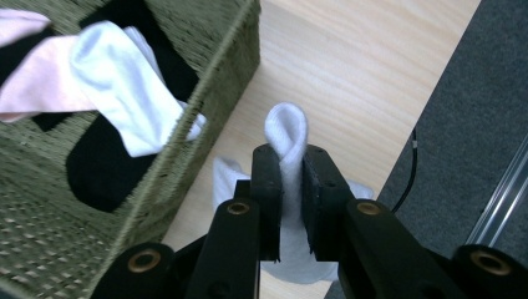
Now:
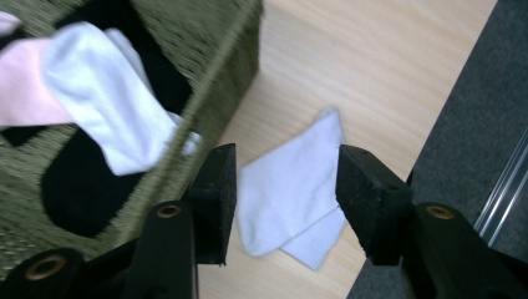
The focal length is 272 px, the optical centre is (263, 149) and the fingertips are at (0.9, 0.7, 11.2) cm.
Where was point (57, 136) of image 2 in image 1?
[81, 122]
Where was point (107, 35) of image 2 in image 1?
[126, 32]
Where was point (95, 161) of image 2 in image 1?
[113, 144]
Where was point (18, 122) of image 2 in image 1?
[48, 109]
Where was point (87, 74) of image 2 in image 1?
[109, 66]
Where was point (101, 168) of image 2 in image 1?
[119, 150]
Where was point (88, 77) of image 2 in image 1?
[109, 69]
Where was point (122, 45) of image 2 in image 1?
[138, 41]
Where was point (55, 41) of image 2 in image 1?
[81, 38]
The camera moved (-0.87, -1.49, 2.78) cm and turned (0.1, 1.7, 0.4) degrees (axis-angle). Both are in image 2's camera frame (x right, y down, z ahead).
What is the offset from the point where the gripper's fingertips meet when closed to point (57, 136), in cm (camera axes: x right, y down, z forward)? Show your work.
Match in image 1: (81, 122)
Lens distortion: small
With the camera's turn undone = (81, 122) rotated by (-0.1, -1.7, -0.4) degrees = (69, 123)
Disparity in y = 123 − 136 = -13 px
Pixels from centre = 123 − 149 = -26 px
Depth = (focal length × move down − pixels from centre × move ahead) ÷ disparity = (272 × (-1.49) − (-26) × 2.78) ÷ (-13) = (-405.28 − (-72.28)) ÷ (-13) = -333 ÷ (-13) = 25.6 cm
Right of the camera ≈ -19.6 cm
Down from the camera ≈ -1.2 cm
From the fingertips = (right, down, depth) − fingertips = (-19.6, -1.2, 25.6) − (0.9, 0.7, 11.2) = (-20.5, -1.9, 14.4) cm
Between the fingers? no
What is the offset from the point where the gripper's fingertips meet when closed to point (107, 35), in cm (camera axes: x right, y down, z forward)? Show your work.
Match in image 1: (126, 32)
Lens distortion: small
With the camera's turn undone = (126, 32) rotated by (-0.1, -1.7, -0.4) degrees = (115, 32)
Disparity in x = 115 − 107 = 8 px, too small to triangulate
Depth by eye ≈ 24.3 cm
Right of the camera ≈ -14.1 cm
Down from the camera ≈ -10.3 cm
From the fingertips = (right, down, depth) − fingertips = (-14.1, -10.3, 24.3) − (0.9, 0.7, 11.2) = (-15.0, -11.0, 13.1) cm
Between the fingers? no
